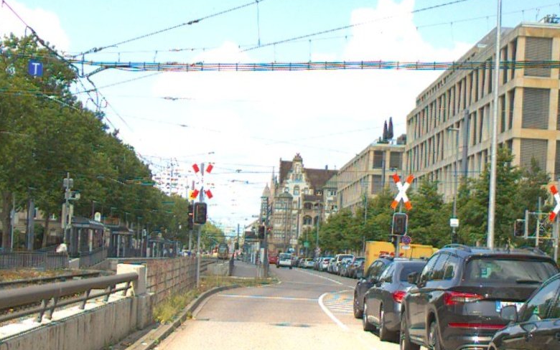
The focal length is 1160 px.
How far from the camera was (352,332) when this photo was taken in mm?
22863

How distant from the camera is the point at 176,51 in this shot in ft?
109

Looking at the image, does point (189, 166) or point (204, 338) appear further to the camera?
point (189, 166)

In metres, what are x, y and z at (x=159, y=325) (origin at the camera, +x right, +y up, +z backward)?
(-2.21, -2.66, -21.27)

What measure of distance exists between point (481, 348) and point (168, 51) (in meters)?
20.4

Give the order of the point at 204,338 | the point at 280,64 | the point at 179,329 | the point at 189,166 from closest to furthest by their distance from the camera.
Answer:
the point at 204,338
the point at 179,329
the point at 280,64
the point at 189,166

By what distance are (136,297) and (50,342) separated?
8319 millimetres

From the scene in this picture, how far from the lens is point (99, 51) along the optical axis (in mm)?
29915

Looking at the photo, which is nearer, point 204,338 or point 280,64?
point 204,338

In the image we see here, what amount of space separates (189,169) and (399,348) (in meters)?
24.9

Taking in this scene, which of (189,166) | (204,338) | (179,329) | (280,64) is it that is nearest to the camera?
(204,338)

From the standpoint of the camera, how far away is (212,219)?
144 feet

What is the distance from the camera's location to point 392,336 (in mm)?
21172

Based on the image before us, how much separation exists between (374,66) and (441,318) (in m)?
19.1

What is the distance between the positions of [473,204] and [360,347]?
4623cm

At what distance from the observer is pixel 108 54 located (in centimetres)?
3306

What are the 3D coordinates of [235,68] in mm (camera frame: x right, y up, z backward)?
(-1256, 2870, -33088)

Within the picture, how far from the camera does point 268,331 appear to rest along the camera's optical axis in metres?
22.5

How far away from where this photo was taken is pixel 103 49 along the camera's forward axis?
97.8 feet

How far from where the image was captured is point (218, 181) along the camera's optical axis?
142 ft

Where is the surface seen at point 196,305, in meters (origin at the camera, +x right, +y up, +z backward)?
(-2.26, -3.34, -30.99)

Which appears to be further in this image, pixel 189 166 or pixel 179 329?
pixel 189 166

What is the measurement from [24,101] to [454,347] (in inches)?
2123
